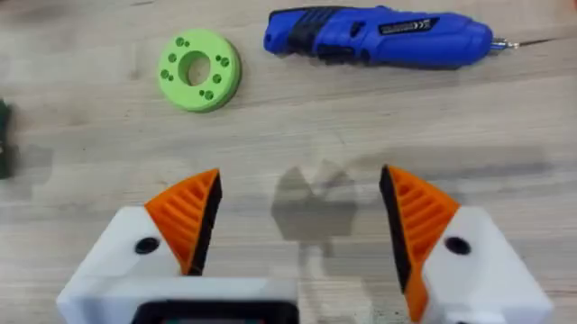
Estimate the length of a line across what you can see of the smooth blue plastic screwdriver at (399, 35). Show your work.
Physical size ≈ 24.0 cm
Opposite edges: (266, 27), (518, 44)
Size in the image = √((518 − 266)² + (44 − 27)²) = 253 px
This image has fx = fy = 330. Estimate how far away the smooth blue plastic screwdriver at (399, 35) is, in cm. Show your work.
Distance from the camera = focal length × physical size / size in the image = 330 × 24.0 / 253 = 31.3 cm
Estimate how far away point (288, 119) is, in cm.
35.0
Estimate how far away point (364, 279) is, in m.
0.33
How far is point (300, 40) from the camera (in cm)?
31.1
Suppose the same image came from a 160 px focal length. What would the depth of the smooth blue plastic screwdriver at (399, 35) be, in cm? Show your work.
Distance from the camera = focal length × physical size / size in the image = 160 × 24.0 / 253 = 15.2 cm
